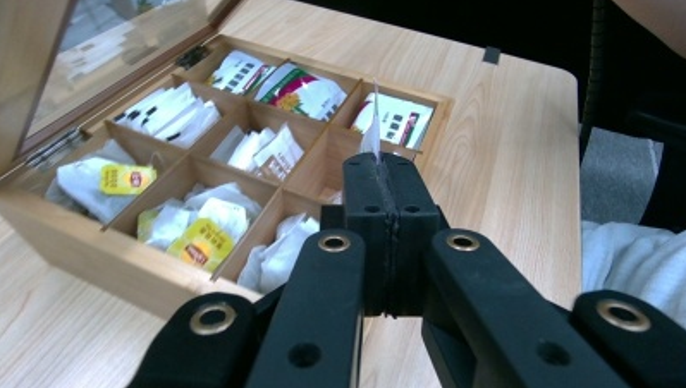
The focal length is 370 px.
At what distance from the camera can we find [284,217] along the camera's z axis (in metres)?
0.23

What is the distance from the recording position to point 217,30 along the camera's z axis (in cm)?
34.4

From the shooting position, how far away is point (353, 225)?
0.285 feet

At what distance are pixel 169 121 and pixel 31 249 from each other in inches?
5.37

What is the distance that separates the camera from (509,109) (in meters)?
0.44

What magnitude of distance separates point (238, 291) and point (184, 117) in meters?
0.15

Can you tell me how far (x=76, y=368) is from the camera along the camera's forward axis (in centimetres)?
22.1

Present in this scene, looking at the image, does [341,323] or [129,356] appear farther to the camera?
[129,356]

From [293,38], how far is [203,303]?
20.07 inches

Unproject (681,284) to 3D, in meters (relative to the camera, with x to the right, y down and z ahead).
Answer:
(0.268, 0.071, 0.288)

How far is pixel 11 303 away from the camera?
24.5 cm

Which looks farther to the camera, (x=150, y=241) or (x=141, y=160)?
(x=141, y=160)

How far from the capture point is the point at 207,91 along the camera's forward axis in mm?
298

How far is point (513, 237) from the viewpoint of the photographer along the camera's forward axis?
309 millimetres

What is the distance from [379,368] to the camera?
232 mm

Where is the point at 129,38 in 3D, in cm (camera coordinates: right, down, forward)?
(-15.2, -11.1, 26.7)

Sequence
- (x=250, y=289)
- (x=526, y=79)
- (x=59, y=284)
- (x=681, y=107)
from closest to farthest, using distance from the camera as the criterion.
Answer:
(x=250, y=289), (x=59, y=284), (x=681, y=107), (x=526, y=79)

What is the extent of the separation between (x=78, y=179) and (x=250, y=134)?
0.11 meters

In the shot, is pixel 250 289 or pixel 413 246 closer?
pixel 413 246

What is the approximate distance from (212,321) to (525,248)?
0.30 meters

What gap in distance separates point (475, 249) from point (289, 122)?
0.23 meters

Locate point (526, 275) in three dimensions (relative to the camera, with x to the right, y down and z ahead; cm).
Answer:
(14.2, 6.3, 28.4)

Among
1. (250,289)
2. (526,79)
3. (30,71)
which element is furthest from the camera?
(526,79)
